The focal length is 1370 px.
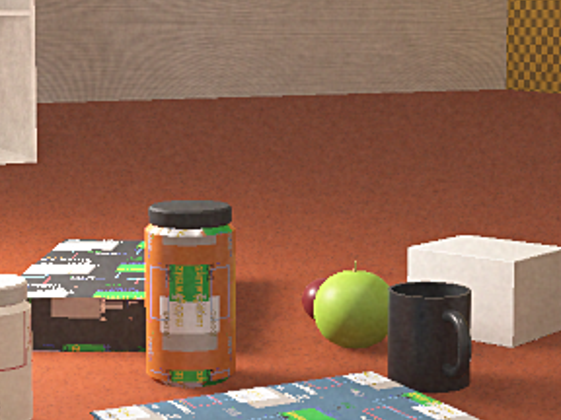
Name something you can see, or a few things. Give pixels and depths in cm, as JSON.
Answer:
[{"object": "mug", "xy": [429, 335], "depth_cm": 110.3}]

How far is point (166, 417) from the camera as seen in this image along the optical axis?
951 millimetres

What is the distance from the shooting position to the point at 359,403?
98.1 centimetres

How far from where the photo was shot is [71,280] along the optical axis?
131.2 cm

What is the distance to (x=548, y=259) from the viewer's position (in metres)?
1.292

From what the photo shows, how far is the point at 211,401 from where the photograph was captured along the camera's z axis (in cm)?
98.7
